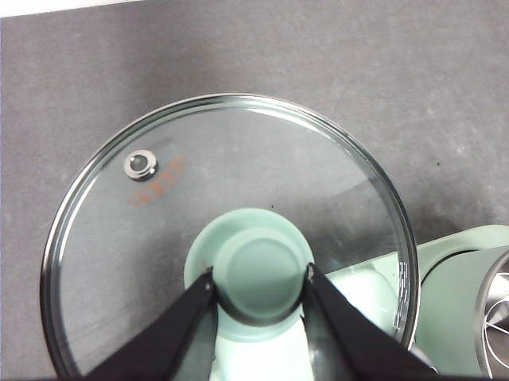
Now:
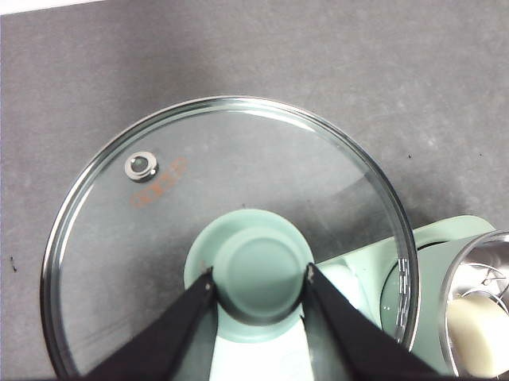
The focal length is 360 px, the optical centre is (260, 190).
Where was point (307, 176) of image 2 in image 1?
[336, 180]
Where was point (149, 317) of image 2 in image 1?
hidden
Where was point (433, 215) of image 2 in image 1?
[461, 223]
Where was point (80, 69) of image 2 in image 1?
[117, 68]
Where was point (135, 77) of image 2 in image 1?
[170, 77]
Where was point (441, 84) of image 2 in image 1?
[471, 92]
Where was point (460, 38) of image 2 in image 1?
[490, 47]
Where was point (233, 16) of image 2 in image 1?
[266, 19]
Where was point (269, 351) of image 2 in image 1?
hidden
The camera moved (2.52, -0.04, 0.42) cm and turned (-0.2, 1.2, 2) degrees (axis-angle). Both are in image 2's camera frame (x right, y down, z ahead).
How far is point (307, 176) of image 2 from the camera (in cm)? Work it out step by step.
Match in image 1: (336, 180)
Lens distortion: small
Corrected for the turn = (336, 180) rotated by (0.2, -1.2, -2) degrees = (328, 176)
Parallax in x = 328 - 307 = 21 px
Pixels from centre = 328 - 260 = 68 px
Depth = (focal length * move right - pixels from centre * move ahead) / parallax = (360 * 2.52 - 68 * 0.42) / 21 = (907.2 - 28.56) / 21 = 878.64 / 21 = 41.8 cm
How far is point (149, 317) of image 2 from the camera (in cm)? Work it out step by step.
Match in image 1: hidden, so can't triangulate
Depth by eye ≈ 36.1 cm
